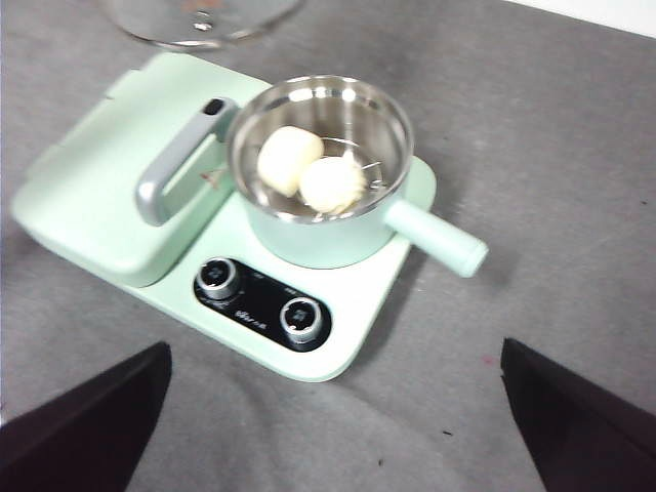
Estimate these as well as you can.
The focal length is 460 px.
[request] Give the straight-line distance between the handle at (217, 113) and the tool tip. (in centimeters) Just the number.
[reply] 36.1
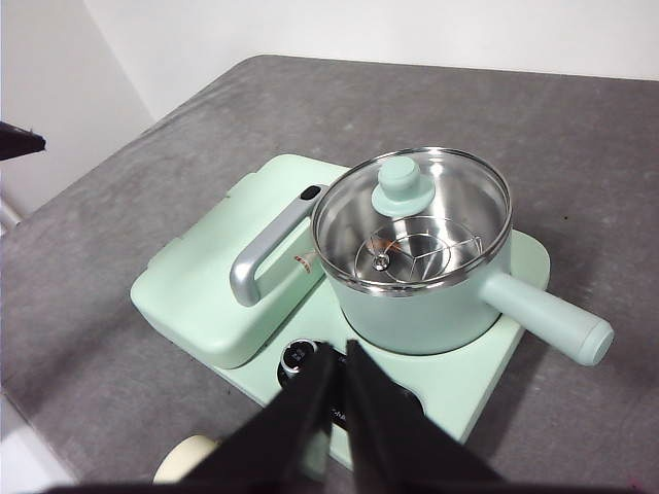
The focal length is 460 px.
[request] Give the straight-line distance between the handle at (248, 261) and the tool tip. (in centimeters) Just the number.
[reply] 29.5
